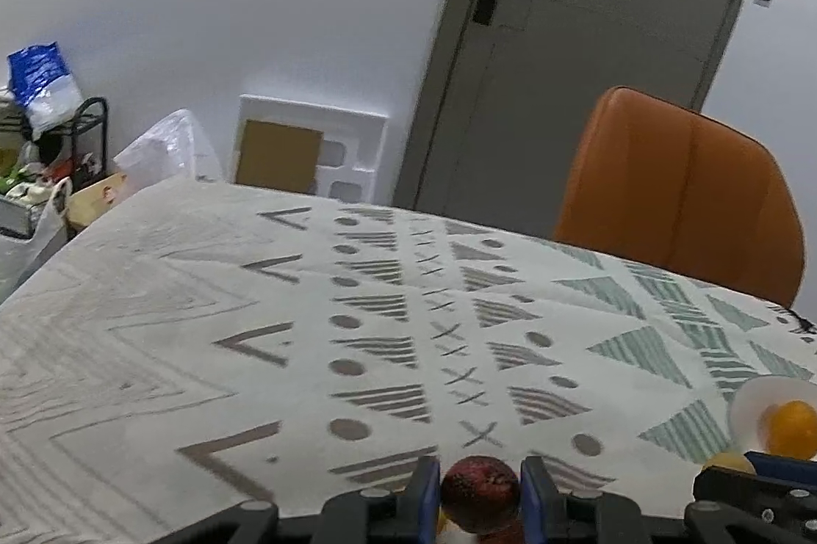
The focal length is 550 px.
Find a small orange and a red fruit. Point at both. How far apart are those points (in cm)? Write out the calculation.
Small orange: pixel (796, 431), depth: about 30.2 cm
Red fruit: pixel (478, 490), depth: about 14.0 cm
Difference in the image plane: about 20.0 cm
Depth difference = 30.2 - 14.0 = 16.2 cm
Straight-line distance = sqrt(difference in the image plane^2 + depth difference^2) = sqrt(20.0^2 + 16.2^2) = 25.7 cm
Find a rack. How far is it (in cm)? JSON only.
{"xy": [90, 116], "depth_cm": 126.2}
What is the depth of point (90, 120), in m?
1.258
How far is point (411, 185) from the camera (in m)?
1.650
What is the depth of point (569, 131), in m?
1.616
